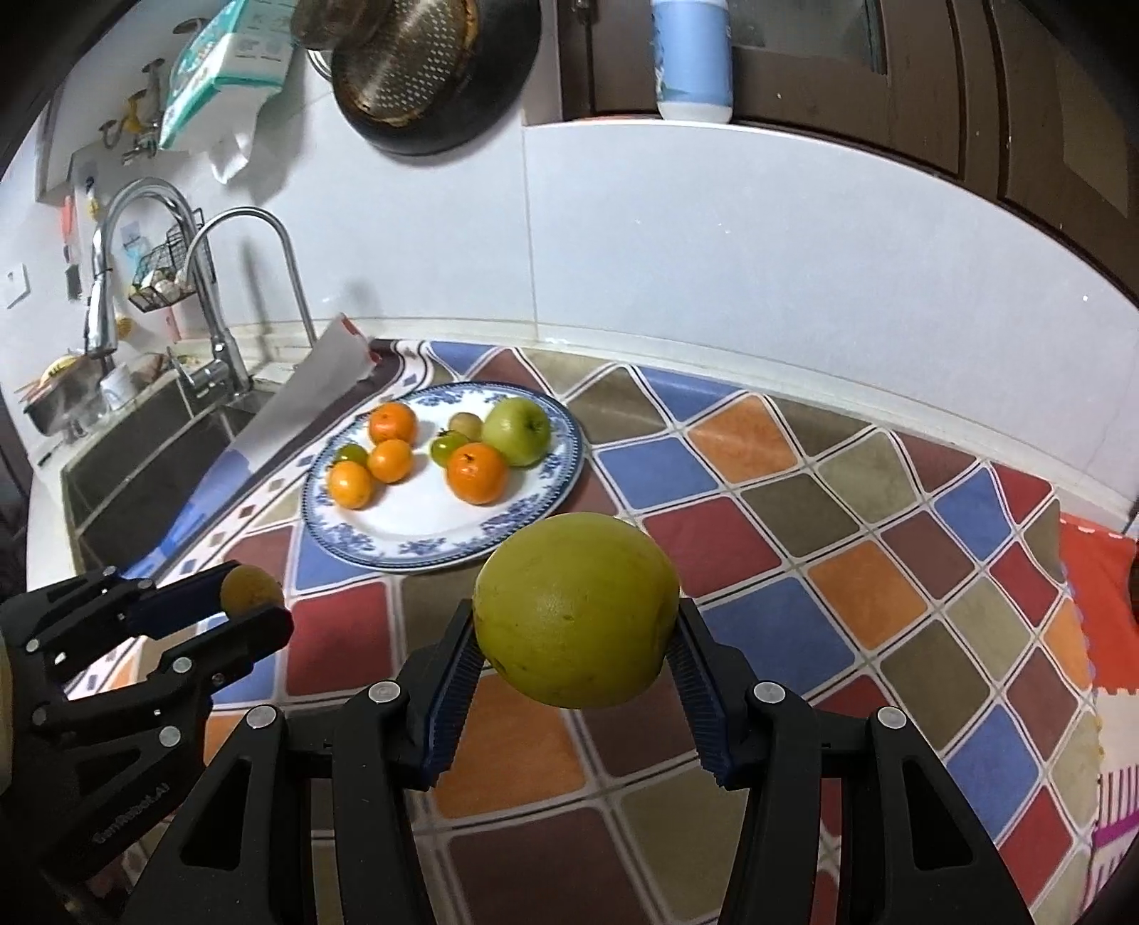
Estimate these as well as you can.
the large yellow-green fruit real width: 47 millimeters
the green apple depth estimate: 292 millimeters
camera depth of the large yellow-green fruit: 86 millimeters
